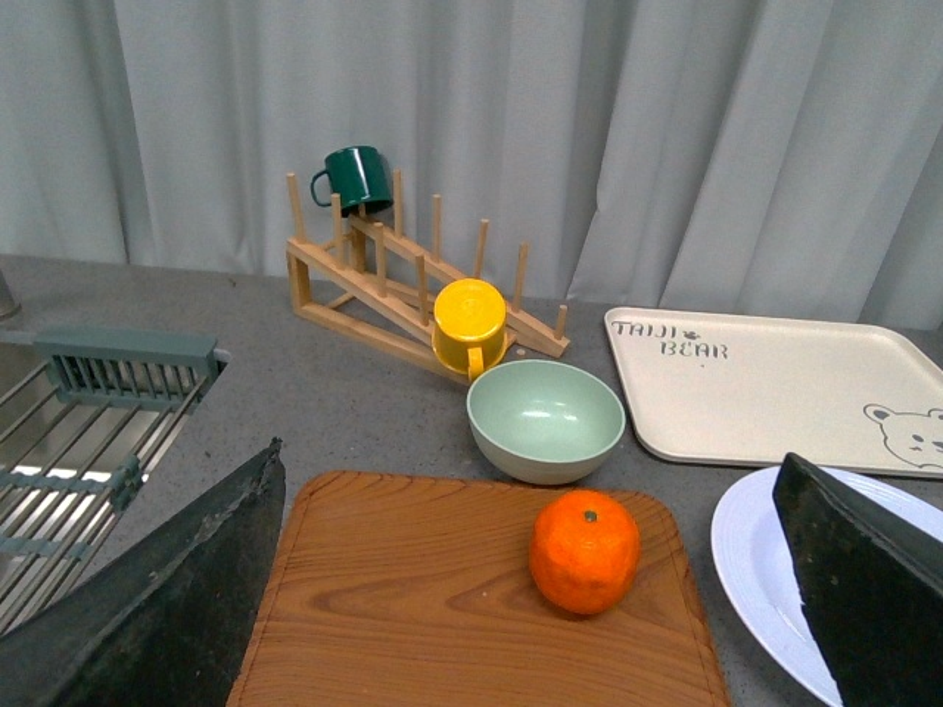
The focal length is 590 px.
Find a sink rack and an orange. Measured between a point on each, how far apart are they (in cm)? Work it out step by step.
Sink rack: pixel (90, 427), depth ~ 64.1 cm
Orange: pixel (585, 550), depth ~ 36.4 cm
Difference across the image ~ 49.1 cm
Depth difference = 64.1 - 36.4 = 27.7 cm
Distance = sqrt(difference across the image**2 + depth difference**2) = sqrt(49.1**2 + 27.7**2) = 56.4 cm
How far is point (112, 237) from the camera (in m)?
0.807
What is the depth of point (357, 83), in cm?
68.4
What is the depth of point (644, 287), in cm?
79.4
